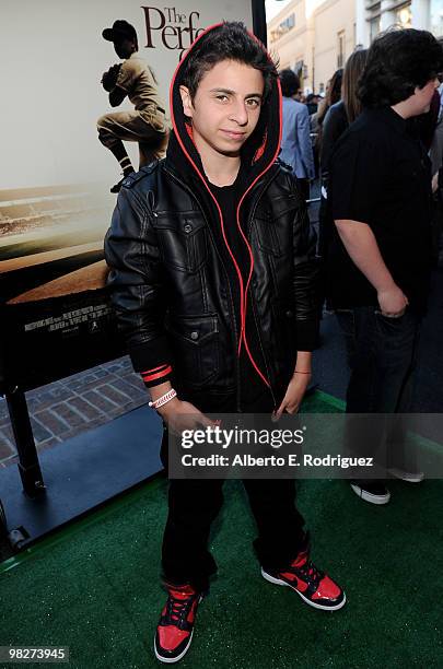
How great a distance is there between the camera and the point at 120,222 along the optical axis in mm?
1508

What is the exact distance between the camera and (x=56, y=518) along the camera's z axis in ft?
8.50

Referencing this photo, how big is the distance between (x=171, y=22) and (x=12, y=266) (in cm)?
136

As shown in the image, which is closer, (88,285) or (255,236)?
(255,236)

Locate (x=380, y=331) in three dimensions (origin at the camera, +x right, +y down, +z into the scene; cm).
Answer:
(71, -1, 232)

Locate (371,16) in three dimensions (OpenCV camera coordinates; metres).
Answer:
(10.58, -22.43, 36.62)

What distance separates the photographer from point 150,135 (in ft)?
8.21

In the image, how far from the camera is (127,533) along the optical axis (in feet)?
8.30

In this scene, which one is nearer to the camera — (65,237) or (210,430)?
(210,430)

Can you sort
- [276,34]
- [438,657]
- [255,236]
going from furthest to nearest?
1. [276,34]
2. [438,657]
3. [255,236]

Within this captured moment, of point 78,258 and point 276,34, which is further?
point 276,34

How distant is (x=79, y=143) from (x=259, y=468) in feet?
5.10

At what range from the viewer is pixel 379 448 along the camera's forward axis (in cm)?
267

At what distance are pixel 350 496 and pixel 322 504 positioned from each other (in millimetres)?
160

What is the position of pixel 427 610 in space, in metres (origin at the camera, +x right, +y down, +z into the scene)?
(0.81, 1.09, 2.04)

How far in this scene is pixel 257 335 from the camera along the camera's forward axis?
1623 mm

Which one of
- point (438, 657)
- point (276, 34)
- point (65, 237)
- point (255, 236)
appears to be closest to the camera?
point (255, 236)

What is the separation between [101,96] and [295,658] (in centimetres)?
238

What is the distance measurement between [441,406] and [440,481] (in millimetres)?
768

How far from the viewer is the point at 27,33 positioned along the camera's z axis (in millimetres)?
2000

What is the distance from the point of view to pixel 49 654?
6.48ft

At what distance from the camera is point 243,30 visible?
4.67 feet

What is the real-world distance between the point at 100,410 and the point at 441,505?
229 cm
